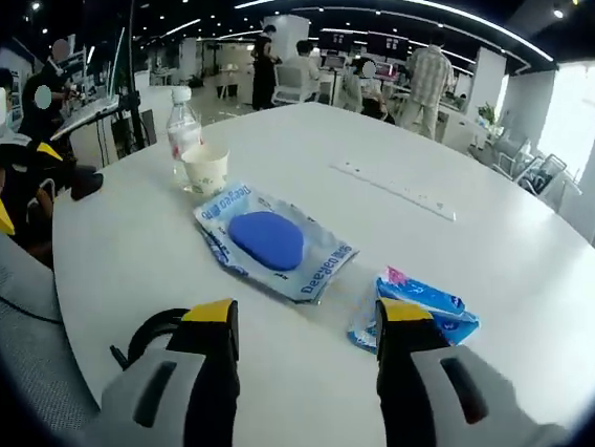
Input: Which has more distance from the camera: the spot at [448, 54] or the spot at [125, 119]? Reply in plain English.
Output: That would be the spot at [448, 54].
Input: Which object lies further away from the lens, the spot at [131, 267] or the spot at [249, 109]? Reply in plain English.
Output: My answer is the spot at [249, 109].
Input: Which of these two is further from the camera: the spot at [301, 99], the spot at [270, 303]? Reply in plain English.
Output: The farther one is the spot at [301, 99].
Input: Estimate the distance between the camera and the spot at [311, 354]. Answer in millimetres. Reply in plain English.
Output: 186 mm, roughly.
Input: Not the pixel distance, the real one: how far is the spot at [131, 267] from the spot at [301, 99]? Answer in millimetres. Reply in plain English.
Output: Looks like 2866 mm.
